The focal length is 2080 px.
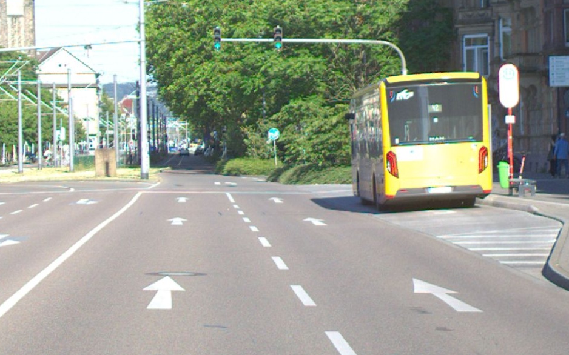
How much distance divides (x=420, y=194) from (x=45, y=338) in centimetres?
3231

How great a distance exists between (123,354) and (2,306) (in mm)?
5127

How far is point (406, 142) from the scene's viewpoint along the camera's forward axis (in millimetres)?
48994

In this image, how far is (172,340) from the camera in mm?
17076

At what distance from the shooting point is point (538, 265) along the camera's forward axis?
93.1 feet

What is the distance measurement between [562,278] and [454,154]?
23.2 m

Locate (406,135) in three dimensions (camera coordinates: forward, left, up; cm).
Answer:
(4901, -287, 99)

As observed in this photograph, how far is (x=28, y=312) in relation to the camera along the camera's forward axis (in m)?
19.8

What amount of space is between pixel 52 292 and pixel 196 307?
2391 millimetres

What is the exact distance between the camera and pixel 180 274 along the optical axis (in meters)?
26.0

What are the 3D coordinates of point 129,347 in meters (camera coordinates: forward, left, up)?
(16.46, 1.23, -1.34)

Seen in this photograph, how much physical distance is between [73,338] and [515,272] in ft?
35.5

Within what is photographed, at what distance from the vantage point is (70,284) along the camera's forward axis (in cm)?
2355

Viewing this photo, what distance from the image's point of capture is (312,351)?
16.4 metres

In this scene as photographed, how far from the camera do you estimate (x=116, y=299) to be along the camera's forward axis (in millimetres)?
21546

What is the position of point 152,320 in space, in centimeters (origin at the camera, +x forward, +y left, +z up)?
(1911, 121, -131)

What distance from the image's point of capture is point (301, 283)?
79.5 ft
